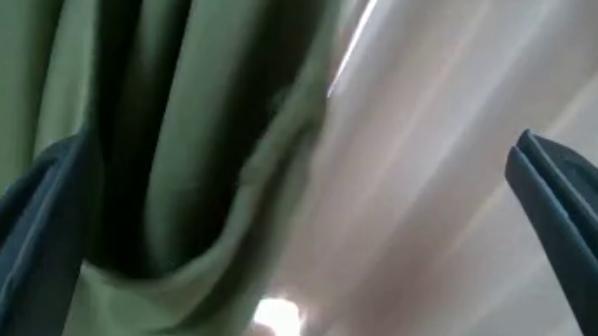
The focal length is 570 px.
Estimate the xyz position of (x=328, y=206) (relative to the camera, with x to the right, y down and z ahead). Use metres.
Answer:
(0.048, 0.063, 0.947)

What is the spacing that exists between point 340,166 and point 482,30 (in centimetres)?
30.3

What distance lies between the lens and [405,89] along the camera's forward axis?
0.76m

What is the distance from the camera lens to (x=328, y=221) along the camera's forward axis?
0.97m

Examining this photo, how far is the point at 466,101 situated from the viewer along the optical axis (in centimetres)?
72.3

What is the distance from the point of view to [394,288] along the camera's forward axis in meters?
0.96

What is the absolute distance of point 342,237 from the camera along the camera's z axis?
0.97m

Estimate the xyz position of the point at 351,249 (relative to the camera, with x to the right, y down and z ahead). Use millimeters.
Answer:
(87, 139, 972)

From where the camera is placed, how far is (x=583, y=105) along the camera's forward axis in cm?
64.9

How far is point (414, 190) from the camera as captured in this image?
32.78 inches

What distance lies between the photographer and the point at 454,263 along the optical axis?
0.87 meters

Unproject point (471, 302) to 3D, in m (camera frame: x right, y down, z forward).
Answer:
(0.263, 0.205, 0.885)

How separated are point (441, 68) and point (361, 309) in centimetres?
49.5

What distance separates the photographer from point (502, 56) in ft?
2.20

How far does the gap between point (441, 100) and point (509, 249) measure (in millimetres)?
235
